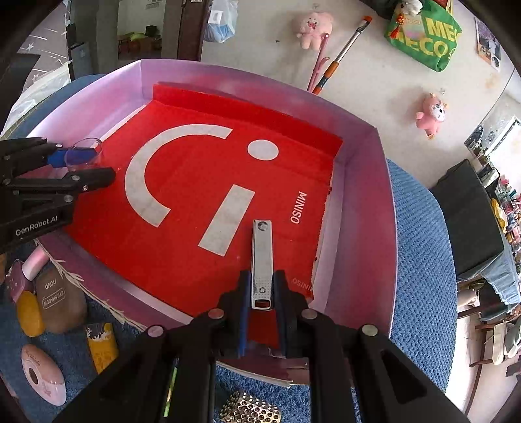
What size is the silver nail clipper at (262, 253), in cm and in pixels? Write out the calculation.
Real span ≈ 6.1 cm
Edges: (262, 220), (262, 310)
Span in pixels = 310 - 220 = 90 px
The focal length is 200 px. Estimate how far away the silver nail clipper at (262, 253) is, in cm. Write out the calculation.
Depth = focal length * real span / span in pixels = 200 * 6.1 / 90 = 13.6 cm
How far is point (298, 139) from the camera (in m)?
0.204
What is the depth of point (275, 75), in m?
0.862
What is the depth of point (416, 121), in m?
0.681
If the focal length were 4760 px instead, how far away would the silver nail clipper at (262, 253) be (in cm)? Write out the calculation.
Depth = focal length * real span / span in pixels = 4760 * 6.1 / 90 = 322.6 cm
